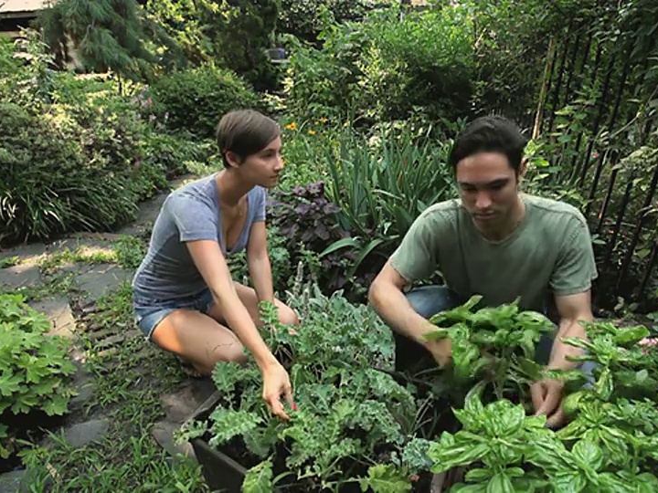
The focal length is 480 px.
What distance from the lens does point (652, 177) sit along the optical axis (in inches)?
85.6

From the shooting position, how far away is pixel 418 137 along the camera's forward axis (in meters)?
4.26

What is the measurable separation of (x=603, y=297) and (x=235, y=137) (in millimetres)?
2043

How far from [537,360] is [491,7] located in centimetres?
373

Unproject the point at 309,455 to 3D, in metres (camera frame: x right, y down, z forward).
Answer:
(-0.04, 0.49, 1.13)

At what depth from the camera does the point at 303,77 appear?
5.92 m

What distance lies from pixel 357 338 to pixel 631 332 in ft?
2.28

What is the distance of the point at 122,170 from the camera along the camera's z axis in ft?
15.2

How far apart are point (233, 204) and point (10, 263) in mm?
2417

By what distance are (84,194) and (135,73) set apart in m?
3.72

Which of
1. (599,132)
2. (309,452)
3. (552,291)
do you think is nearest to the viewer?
(309,452)

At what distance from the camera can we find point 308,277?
2.69 meters

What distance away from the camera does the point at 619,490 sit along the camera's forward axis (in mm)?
714

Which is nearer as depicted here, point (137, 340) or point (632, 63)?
point (632, 63)

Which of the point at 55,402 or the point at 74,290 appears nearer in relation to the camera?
the point at 55,402

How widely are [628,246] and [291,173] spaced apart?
2.47 metres

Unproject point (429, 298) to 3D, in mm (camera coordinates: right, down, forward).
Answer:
(394, 206, 1868)

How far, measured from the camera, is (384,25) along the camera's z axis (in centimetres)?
549

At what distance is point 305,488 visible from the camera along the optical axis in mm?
1187

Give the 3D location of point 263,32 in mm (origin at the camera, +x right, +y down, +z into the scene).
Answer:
(-1321, -4392, 10022)

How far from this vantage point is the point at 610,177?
247 centimetres

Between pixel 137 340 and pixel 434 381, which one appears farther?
pixel 137 340

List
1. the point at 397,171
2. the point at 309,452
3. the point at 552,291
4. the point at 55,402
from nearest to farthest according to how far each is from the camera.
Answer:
the point at 309,452 < the point at 552,291 < the point at 55,402 < the point at 397,171
